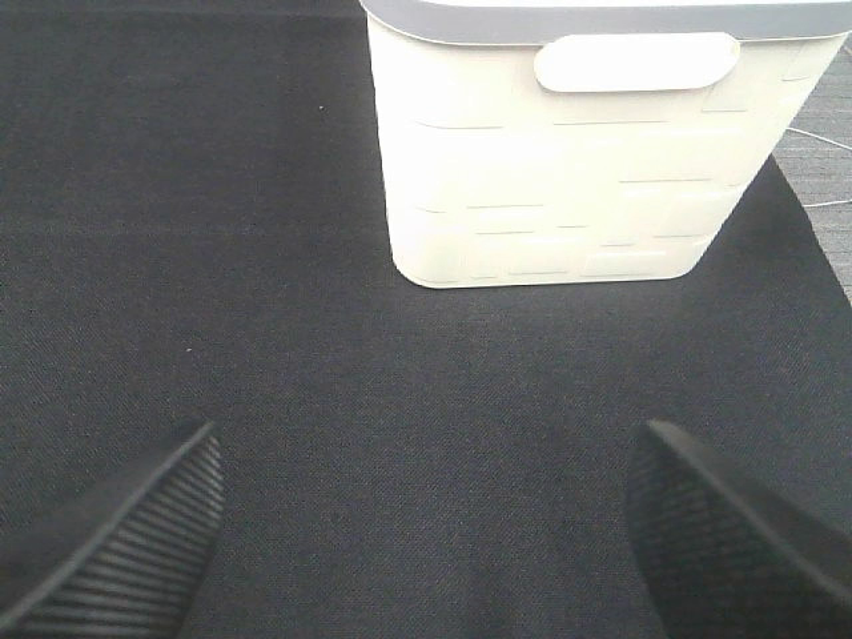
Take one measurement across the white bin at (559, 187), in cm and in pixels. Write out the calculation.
Physical span ≈ 20.2 cm
Opposite edges: (380, 144), (775, 144)
Span in pixels = 775 - 380 = 395 px
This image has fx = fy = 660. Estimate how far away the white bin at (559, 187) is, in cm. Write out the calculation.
Distance = focal length * physical span / span in pixels = 660 * 20.2 / 395 = 33.8 cm
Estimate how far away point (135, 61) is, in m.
0.578
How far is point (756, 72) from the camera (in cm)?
30.2
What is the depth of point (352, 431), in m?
0.367
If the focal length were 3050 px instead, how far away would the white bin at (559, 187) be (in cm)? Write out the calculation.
Distance = focal length * physical span / span in pixels = 3050 * 20.2 / 395 = 156.0 cm
